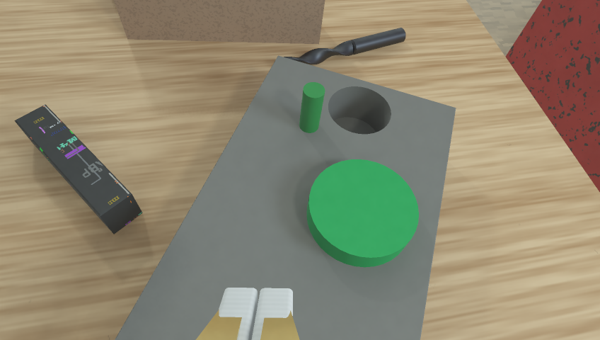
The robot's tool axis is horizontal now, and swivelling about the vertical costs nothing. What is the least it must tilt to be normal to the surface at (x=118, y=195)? 89 degrees
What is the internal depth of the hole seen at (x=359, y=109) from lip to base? 3.0 centimeters
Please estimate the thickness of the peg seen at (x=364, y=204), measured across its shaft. 5.3 centimeters
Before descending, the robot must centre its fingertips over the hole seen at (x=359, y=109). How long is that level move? 14.7 centimeters
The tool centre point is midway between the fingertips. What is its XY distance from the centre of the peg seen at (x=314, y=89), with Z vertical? 12.4 centimeters
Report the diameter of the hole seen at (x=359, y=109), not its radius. 3.9 centimeters
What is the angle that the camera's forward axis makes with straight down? 34 degrees
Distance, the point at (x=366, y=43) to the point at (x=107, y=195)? 22.6 centimeters
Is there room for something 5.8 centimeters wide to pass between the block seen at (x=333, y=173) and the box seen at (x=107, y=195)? No
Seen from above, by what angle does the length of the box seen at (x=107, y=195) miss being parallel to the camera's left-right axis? 43 degrees
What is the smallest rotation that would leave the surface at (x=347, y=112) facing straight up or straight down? 90 degrees
